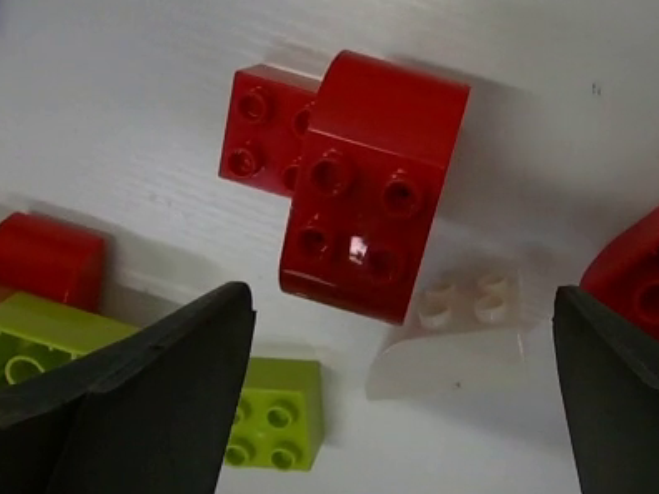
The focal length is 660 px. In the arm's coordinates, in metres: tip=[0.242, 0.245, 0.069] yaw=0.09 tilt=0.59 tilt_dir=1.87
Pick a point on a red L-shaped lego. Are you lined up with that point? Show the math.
Red L-shaped lego: pixel (361, 195)
Going straight down, the gripper lands at: (410, 276)
Gap right in the image: about -0.011 m
Gap up in the image: about 0.021 m
Image right, in the arm's axes = (cos(yaw), sin(yaw)) = (cos(0.09), sin(0.09)) = (0.996, 0.090)
Image up, in the arm's axes = (-sin(yaw), cos(yaw)) = (-0.090, 0.996)
Move = gap right * image right + gap up * image up = -0.011 * (0.996, 0.090) + 0.021 * (-0.090, 0.996) = (-0.013, 0.020) m
Goal = tip + move = (0.242, 0.245) + (-0.013, 0.020) = (0.229, 0.265) m
Distance to move = sqrt((-0.013)^2 + 0.020^2) = 0.024 m
Lined up (within 0.02 m)? 0.024 >= 0.02, so no
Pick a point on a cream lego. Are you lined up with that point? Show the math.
Cream lego: pixel (453, 350)
Going straight down, the gripper lands at: (410, 276)
Gap right in the image: about 0.009 m
Gap up in the image: about -0.027 m
Image right, in the arm's axes = (cos(yaw), sin(yaw)) = (cos(0.09), sin(0.09)) = (0.996, 0.090)
Image up, in the arm's axes = (-sin(yaw), cos(yaw)) = (-0.090, 0.996)
Move = gap right * image right + gap up * image up = 0.009 * (0.996, 0.090) + (-0.027) * (-0.090, 0.996) = (0.011, -0.026) m
Goal = tip + move = (0.242, 0.245) + (0.011, -0.026) = (0.253, 0.219) m
Distance to move = sqrt(0.011^2 + (-0.026)^2) = 0.028 m
Lined up (within 0.02 m)? 0.028 >= 0.02, so no
